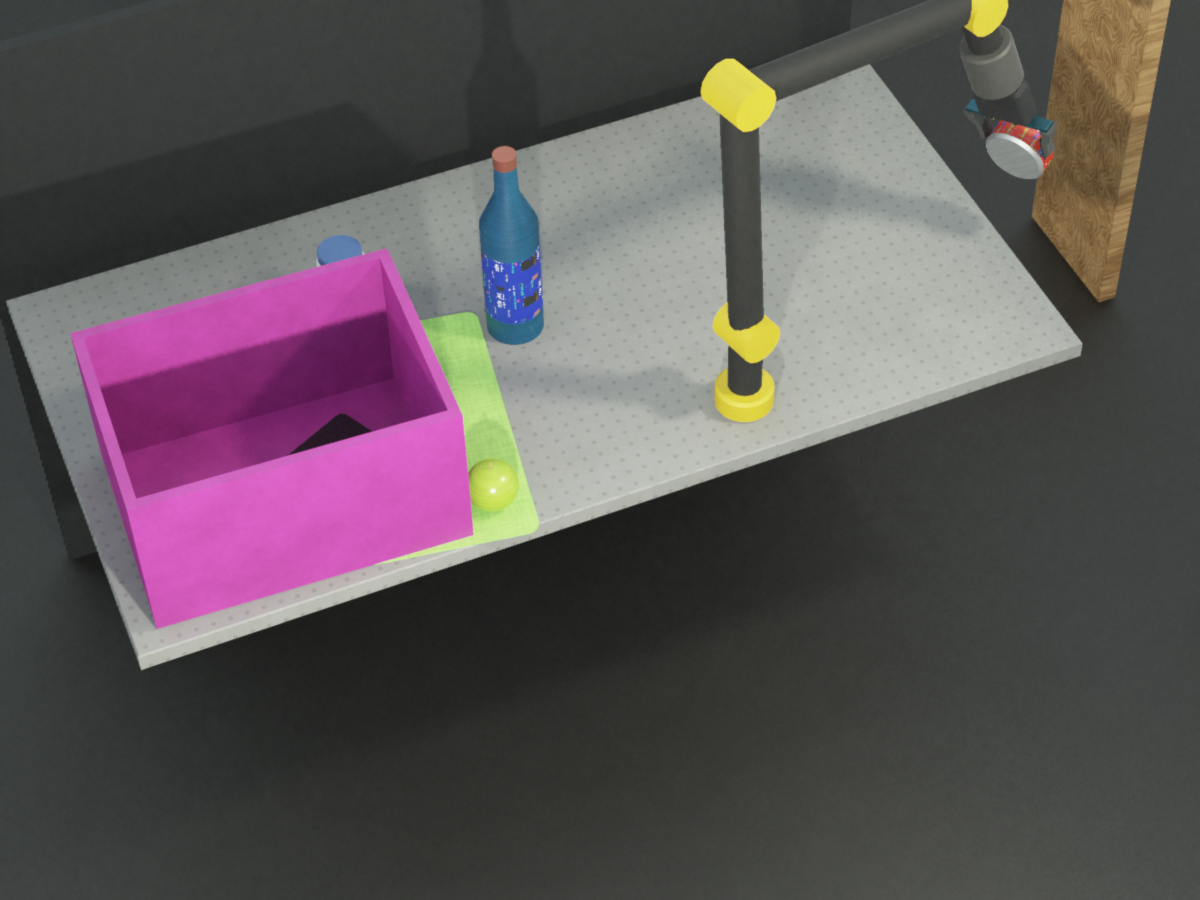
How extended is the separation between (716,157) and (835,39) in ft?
2.114

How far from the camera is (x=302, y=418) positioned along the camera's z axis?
3.233m

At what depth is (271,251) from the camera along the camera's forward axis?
3446 mm

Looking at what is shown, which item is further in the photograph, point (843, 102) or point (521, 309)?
point (843, 102)

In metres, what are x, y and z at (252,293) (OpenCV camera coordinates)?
(-0.424, -0.191, 3.080)

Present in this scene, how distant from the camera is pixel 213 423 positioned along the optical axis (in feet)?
10.556

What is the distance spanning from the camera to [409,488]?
117.98 inches

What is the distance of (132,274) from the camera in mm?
3422

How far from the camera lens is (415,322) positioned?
303.9 cm

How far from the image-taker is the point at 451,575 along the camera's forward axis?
3.844 meters

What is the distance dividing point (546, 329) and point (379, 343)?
24.2cm

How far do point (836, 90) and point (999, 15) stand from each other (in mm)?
587

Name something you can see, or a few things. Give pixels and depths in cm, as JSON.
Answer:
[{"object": "bottle", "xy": [511, 257], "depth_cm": 319.9}]

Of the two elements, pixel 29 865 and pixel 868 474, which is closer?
pixel 29 865

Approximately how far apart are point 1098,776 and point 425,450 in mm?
1196

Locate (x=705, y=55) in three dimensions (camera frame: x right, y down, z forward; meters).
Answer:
(0.153, -0.572, 3.658)

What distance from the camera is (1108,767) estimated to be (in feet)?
11.771

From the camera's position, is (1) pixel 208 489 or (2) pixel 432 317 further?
(2) pixel 432 317
